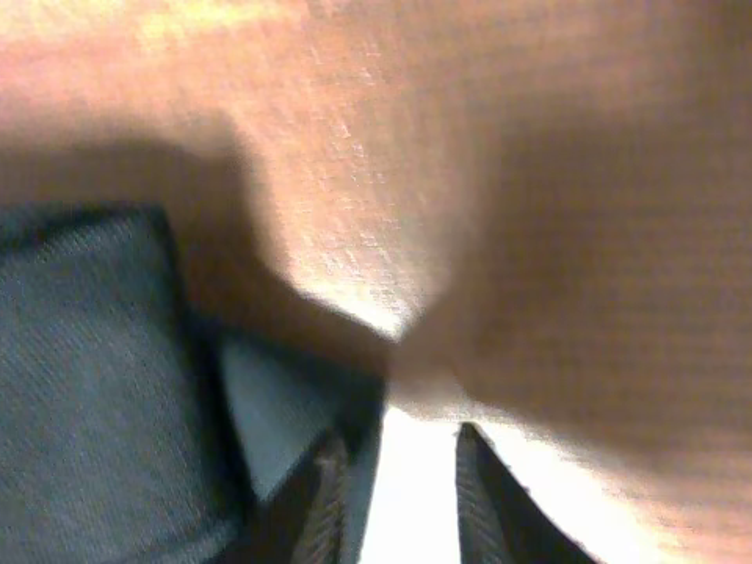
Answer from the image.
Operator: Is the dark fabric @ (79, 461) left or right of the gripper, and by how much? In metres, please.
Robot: Should be 0.068 metres left.
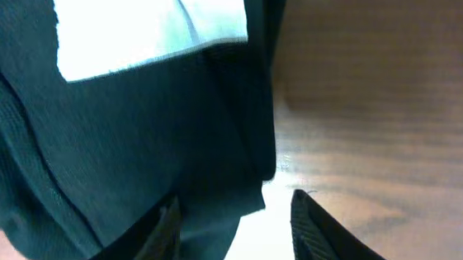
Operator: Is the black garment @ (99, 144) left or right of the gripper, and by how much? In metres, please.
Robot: Should be 0.061 metres left.
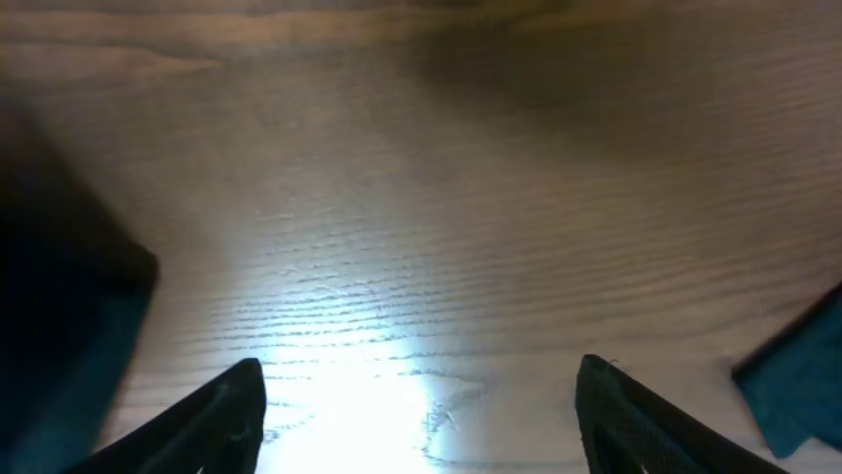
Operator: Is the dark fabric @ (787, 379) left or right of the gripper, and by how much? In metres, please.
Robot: Should be 0.199 metres right.
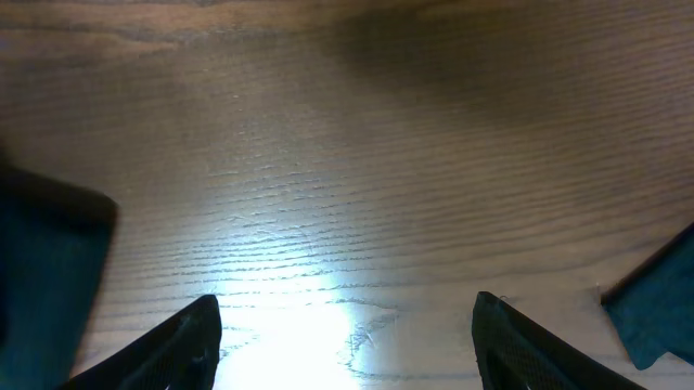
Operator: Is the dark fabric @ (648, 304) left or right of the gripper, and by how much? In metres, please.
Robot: Should be 0.199 metres right.
